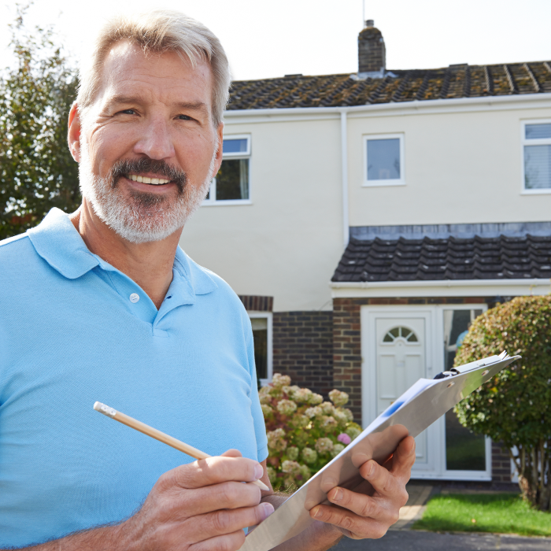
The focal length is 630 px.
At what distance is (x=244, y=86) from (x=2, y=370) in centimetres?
1321

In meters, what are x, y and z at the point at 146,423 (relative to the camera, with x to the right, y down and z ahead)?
(-0.31, 0.36, 1.51)

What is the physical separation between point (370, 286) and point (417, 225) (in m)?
1.96

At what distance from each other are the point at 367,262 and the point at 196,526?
911 centimetres

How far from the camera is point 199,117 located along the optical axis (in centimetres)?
173

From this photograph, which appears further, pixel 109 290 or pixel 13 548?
pixel 109 290

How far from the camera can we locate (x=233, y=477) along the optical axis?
1.16m

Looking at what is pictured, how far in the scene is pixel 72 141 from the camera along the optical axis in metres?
1.82

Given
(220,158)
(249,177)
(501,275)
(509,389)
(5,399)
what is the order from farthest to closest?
(249,177), (501,275), (509,389), (220,158), (5,399)

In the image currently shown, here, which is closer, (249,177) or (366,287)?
(366,287)

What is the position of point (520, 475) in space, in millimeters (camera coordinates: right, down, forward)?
(3161, 2583, 8062)

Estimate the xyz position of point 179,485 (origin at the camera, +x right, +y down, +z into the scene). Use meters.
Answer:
(-0.18, 0.40, 1.19)

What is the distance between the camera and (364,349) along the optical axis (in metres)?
9.91

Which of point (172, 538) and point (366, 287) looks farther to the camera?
point (366, 287)

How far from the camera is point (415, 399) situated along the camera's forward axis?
3.78 ft

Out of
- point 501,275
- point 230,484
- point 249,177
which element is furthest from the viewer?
point 249,177

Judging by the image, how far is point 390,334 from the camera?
32.6 ft

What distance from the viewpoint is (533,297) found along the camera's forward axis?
25.6 feet

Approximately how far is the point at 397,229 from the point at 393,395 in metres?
2.96

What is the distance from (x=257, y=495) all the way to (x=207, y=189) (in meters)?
1.04

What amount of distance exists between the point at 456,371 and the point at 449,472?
360 inches

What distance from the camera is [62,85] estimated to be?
10.1 meters

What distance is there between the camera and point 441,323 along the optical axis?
9695mm
